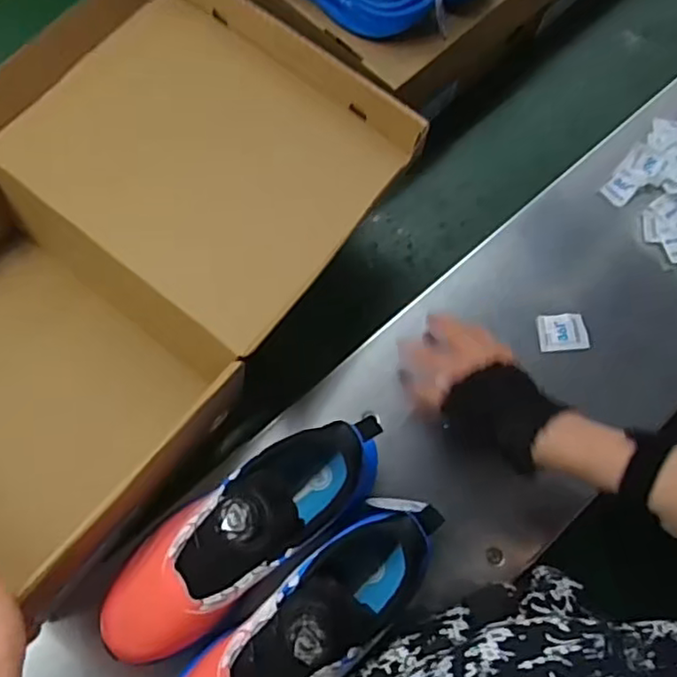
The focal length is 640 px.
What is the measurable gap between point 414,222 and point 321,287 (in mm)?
119

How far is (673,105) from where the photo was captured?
679 millimetres

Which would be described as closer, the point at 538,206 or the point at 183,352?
the point at 183,352

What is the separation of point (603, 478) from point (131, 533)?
14.54 inches

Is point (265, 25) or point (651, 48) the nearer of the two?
point (265, 25)

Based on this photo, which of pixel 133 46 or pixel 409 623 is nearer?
pixel 409 623

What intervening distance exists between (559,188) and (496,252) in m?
0.103

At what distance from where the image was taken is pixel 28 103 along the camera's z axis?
1.862ft

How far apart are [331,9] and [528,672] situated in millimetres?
552

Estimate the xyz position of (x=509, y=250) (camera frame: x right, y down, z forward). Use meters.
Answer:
(0.167, -0.086, 0.629)

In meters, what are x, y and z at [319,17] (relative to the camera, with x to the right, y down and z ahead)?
(-0.018, -0.299, 0.599)

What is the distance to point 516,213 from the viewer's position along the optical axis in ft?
2.138

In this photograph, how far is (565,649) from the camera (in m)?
0.257

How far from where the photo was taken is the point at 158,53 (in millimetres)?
597

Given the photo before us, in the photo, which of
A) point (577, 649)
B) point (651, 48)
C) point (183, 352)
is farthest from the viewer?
point (651, 48)

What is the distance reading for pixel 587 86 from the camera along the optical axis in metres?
0.714

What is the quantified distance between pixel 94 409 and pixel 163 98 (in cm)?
30.0

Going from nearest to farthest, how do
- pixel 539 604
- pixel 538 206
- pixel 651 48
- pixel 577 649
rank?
pixel 577 649 → pixel 539 604 → pixel 538 206 → pixel 651 48

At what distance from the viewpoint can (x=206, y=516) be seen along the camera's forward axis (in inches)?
18.20

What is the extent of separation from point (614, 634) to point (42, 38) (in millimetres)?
615

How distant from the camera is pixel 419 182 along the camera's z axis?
696 millimetres

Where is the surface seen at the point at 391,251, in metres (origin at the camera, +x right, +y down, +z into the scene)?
(0.054, -0.090, 0.660)

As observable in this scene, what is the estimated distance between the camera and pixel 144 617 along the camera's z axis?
1.512 ft
